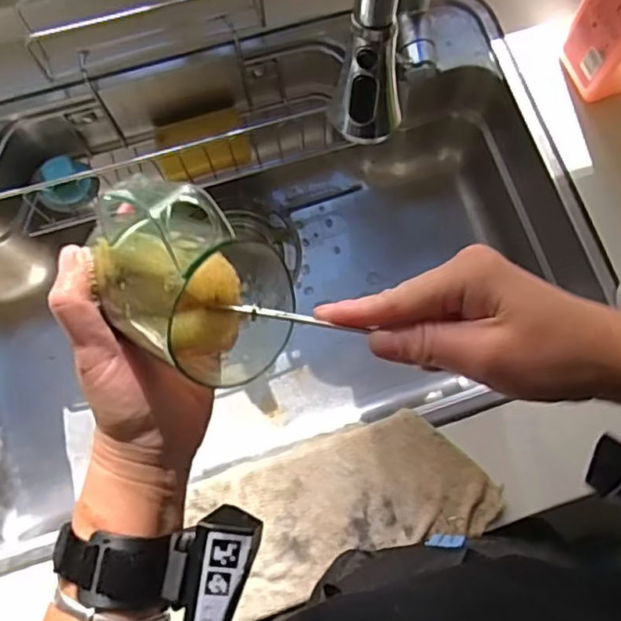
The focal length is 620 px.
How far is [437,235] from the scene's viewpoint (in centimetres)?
95.3

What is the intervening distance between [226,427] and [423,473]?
31.9 centimetres

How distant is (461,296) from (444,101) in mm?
610

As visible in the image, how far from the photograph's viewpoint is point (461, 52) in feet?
2.49

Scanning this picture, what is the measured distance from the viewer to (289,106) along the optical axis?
860 mm

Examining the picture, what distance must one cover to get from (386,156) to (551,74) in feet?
0.87

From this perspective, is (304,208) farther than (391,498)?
Yes

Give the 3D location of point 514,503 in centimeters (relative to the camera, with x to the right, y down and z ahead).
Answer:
(20.5, 19.2, 60.9)

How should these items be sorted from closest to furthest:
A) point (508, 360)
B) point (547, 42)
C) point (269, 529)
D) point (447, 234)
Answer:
point (508, 360), point (269, 529), point (547, 42), point (447, 234)

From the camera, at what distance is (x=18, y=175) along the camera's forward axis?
76.4 centimetres

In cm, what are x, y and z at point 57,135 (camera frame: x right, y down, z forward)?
(-33.3, -23.2, 84.4)

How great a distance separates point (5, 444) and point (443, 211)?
2.273 feet

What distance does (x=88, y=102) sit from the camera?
0.76m

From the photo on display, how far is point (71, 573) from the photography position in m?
0.33

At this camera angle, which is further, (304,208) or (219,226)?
(304,208)

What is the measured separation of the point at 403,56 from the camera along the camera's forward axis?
2.167 feet

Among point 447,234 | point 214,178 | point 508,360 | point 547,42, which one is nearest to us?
point 508,360

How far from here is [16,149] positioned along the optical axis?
755mm

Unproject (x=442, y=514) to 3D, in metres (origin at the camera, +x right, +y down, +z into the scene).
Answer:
(0.132, 0.202, 0.611)

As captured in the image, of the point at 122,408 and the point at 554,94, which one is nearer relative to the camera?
the point at 122,408

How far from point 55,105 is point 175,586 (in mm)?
609

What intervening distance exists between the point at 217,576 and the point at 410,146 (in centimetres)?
70.4

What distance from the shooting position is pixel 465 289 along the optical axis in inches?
11.06
